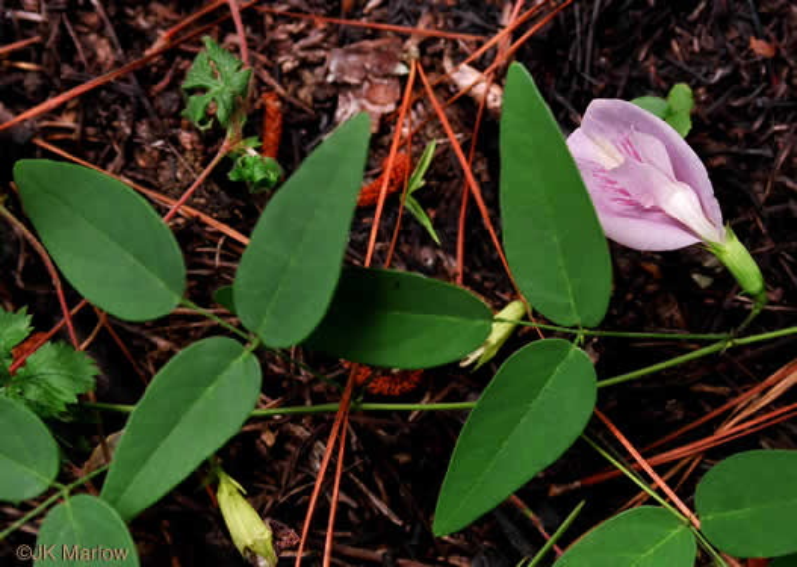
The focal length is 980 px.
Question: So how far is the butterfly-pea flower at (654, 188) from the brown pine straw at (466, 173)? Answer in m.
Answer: My estimate is 0.049 meters.

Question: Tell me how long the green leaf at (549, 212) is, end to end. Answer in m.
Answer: I'd say 0.047 meters.

